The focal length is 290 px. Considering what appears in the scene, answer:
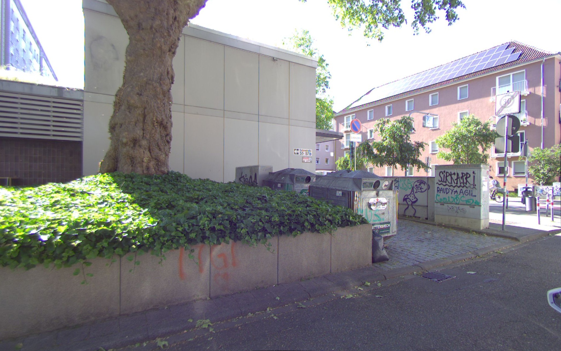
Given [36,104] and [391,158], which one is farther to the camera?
[391,158]

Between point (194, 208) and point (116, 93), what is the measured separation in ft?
13.9

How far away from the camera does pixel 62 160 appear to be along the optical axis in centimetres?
1030

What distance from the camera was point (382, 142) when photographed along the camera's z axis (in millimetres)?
16924

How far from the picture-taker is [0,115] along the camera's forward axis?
9.55m

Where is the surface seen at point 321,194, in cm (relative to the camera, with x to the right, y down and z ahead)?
(86, 36, 639)

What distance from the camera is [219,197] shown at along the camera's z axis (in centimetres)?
493

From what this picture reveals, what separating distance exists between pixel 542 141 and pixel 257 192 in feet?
105

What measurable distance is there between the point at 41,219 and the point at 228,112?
10.0 m

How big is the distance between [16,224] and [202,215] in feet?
6.06

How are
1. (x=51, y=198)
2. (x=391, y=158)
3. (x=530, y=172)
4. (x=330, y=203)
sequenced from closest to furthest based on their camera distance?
(x=51, y=198), (x=330, y=203), (x=391, y=158), (x=530, y=172)

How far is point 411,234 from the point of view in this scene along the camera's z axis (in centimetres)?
760

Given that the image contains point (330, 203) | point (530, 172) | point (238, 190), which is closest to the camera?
point (330, 203)

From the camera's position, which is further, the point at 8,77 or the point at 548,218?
the point at 548,218

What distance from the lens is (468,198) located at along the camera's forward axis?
8.70 metres

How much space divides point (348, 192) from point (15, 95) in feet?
34.6

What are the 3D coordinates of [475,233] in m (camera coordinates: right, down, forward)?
(5.42, 1.51, 8.07)

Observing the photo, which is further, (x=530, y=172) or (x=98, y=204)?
(x=530, y=172)

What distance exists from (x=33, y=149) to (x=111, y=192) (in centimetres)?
812

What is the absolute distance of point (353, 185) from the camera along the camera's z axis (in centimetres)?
577

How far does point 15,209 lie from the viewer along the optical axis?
10.7ft

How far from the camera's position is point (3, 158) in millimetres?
9480

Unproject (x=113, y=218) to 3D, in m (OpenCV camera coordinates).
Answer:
(-1.96, 0.46, 3.34)
